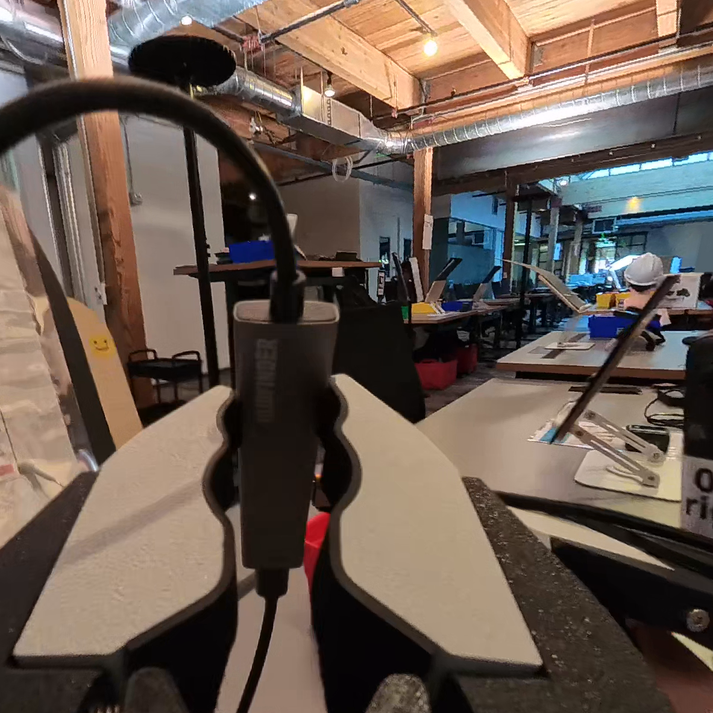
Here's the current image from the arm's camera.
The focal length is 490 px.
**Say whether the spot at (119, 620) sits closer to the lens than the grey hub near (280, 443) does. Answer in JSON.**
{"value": true}

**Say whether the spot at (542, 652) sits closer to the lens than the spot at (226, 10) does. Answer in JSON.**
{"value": true}

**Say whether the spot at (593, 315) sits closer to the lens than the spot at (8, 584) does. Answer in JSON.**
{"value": false}

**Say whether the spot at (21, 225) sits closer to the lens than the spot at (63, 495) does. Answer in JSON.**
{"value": false}

